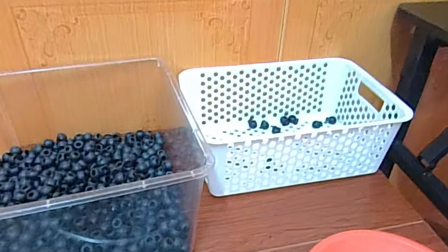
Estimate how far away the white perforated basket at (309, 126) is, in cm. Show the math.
Edge pixels: (206, 141), (413, 110)
True size: about 33.5 cm
Size in the image = sqrt((413 - 206)^2 + (141 - 110)^2) = 209 px
Focal length: about 360 px
Distance from the camera = focal length * true size / size in the image = 360 * 33.5 / 209 = 57.7 cm
